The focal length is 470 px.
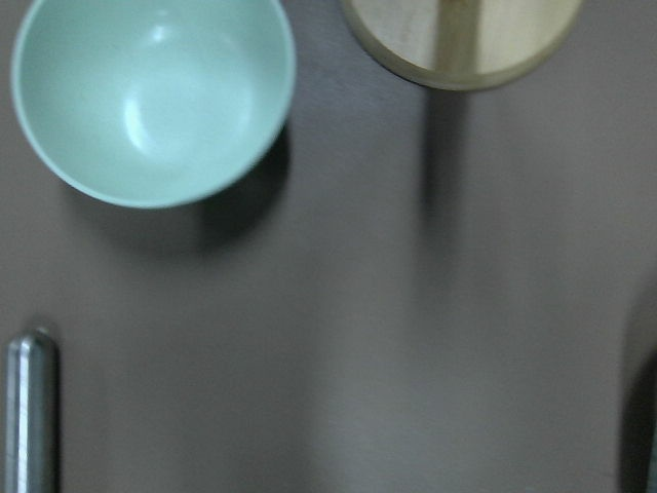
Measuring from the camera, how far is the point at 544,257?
0.906 feet

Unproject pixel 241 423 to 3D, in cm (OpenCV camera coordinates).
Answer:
(-5.1, 10.3, 27.5)

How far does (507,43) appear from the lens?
273mm

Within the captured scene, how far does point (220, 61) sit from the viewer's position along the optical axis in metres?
0.277

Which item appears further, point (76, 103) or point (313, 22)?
point (313, 22)

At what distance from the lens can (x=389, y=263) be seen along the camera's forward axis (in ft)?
0.909

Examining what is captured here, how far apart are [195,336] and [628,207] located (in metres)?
0.264

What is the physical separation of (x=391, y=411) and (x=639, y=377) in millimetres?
144

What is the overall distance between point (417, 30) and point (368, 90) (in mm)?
44

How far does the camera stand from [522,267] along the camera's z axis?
0.276 metres

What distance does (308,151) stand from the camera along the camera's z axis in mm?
280

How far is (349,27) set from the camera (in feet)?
0.928

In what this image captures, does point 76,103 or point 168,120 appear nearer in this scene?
point 76,103

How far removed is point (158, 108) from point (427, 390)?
0.226 metres

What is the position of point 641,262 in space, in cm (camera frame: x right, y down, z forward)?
(18.1, 1.0, 27.5)

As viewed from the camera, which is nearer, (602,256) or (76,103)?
(76,103)

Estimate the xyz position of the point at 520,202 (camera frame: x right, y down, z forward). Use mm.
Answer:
(112, -25, 277)

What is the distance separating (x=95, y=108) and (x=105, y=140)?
0.019 m

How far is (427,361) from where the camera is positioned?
0.902 feet

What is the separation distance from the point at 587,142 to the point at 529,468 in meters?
0.192

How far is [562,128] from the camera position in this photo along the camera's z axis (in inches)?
10.98
